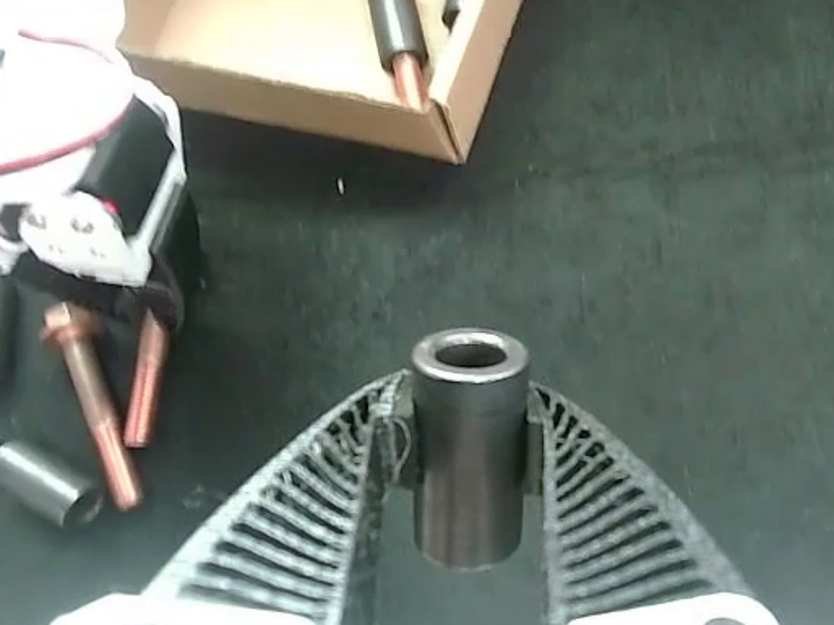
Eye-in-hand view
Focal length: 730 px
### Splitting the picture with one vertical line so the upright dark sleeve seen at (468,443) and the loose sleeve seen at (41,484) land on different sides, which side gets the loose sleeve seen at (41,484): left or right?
left

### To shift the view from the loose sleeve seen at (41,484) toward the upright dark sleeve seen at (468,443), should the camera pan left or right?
right

